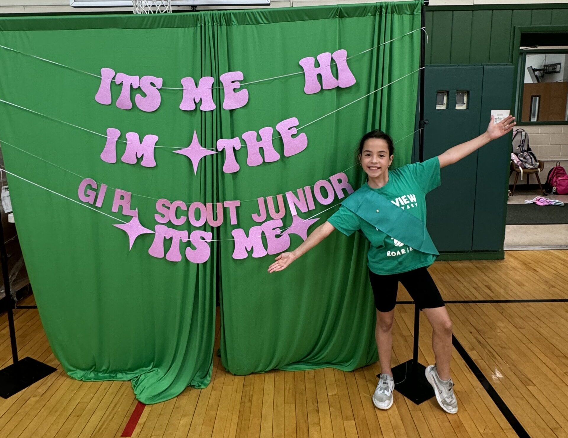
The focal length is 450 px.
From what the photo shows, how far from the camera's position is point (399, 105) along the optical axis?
2307mm

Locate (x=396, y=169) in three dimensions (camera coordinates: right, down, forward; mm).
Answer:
(568, -250, 2248)

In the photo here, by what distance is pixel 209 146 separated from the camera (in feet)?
7.60

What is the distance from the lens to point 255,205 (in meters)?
2.39

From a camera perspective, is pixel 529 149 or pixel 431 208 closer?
pixel 431 208

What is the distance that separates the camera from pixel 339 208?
89.5 inches

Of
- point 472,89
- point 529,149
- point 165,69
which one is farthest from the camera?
point 529,149

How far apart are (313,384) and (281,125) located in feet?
4.70

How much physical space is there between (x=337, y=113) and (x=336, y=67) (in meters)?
0.23

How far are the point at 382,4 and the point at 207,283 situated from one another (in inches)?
67.1

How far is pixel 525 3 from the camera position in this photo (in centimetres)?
411

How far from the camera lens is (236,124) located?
2.31 metres

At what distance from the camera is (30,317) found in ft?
11.3

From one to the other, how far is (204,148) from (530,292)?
3008 mm

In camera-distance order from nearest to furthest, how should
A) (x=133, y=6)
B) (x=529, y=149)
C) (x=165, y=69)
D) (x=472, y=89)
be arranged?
(x=165, y=69), (x=133, y=6), (x=472, y=89), (x=529, y=149)

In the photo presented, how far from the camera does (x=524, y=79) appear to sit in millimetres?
7543

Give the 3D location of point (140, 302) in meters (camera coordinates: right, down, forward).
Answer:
(-0.80, 0.47, 2.50)

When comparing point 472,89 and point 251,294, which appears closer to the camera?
point 251,294

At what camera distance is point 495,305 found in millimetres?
3492

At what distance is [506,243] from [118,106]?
14.4 feet

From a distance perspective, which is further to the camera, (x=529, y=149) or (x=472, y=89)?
(x=529, y=149)

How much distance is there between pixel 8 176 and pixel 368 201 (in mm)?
1902

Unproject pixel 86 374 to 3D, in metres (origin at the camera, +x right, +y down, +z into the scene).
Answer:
(-1.15, 0.91, 2.61)
